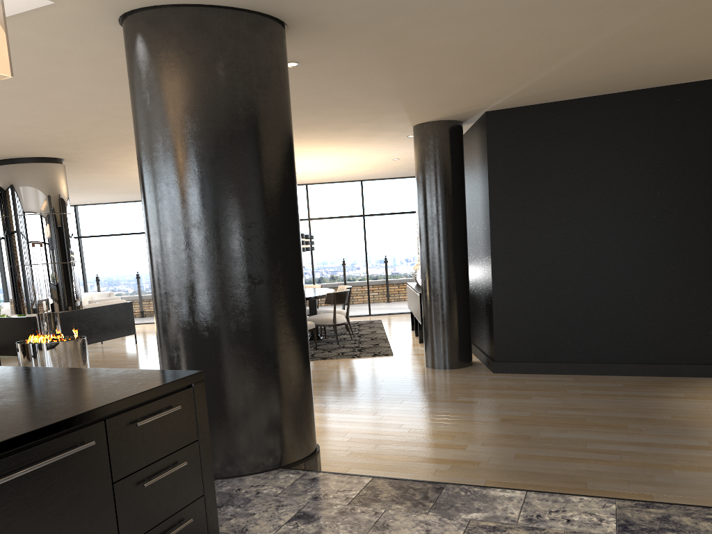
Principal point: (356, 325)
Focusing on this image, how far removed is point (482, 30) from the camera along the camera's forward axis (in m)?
3.82

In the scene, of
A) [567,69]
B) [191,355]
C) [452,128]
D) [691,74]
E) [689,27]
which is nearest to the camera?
[191,355]

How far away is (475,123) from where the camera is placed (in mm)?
6802

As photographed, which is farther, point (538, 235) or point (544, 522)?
point (538, 235)

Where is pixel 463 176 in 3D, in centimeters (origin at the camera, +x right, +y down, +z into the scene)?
(119, -166, 682)

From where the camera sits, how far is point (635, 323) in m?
6.03

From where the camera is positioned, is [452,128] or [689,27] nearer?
[689,27]

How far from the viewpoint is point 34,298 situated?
7420mm

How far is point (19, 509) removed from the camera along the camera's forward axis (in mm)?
1491

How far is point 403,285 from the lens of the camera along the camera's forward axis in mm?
12521

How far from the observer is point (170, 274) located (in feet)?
10.9

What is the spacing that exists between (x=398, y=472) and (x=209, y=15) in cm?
286

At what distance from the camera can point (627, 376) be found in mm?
6095

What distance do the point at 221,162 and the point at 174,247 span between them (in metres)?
0.51

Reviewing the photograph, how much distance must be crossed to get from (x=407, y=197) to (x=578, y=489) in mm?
9443

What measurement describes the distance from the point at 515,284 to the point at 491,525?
4.10m

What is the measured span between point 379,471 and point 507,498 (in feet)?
3.96

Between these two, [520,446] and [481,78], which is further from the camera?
[481,78]

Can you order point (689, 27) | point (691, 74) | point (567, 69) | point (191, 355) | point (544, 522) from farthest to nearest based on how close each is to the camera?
point (691, 74) > point (567, 69) > point (689, 27) > point (191, 355) > point (544, 522)

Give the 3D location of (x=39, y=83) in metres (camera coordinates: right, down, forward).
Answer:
(-2.22, -1.70, 4.32)

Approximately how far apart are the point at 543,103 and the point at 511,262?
159 cm

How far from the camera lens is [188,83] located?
317 centimetres

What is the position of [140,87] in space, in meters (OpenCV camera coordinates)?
(-1.13, -1.25, 3.21)
